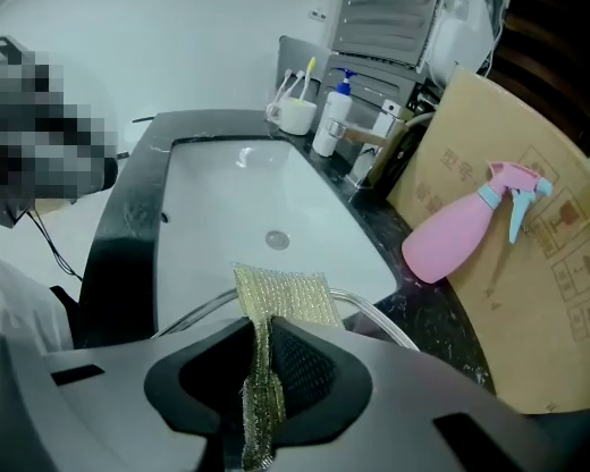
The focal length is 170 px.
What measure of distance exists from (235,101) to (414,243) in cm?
221.4

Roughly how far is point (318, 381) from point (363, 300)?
12.9 cm

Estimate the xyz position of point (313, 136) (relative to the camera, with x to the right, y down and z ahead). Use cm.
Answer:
(6.4, -30.1, 48.1)

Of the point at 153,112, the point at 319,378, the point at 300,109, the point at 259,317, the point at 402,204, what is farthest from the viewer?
the point at 153,112

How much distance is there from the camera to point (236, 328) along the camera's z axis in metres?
0.09

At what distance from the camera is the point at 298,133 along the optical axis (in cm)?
46.0

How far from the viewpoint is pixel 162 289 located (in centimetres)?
14.2

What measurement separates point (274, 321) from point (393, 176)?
378mm

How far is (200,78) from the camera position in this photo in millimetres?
1225

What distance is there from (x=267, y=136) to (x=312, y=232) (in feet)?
1.04

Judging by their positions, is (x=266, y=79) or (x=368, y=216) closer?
(x=368, y=216)

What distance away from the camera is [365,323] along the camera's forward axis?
6.69 inches

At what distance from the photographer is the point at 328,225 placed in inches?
11.20

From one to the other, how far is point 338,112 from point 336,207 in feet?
0.70

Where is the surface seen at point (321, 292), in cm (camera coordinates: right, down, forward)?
(2.3, 4.7, 14.1)

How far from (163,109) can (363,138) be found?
222.1cm

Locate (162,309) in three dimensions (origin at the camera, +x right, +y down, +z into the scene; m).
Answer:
(-0.126, 0.074, 0.130)

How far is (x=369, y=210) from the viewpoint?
1.013 ft

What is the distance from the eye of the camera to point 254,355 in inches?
3.94

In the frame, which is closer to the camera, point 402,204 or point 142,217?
point 142,217

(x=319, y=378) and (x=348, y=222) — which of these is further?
(x=348, y=222)

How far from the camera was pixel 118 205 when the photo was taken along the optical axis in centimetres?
16.4

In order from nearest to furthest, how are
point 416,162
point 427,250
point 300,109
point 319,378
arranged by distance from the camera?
point 319,378
point 427,250
point 416,162
point 300,109
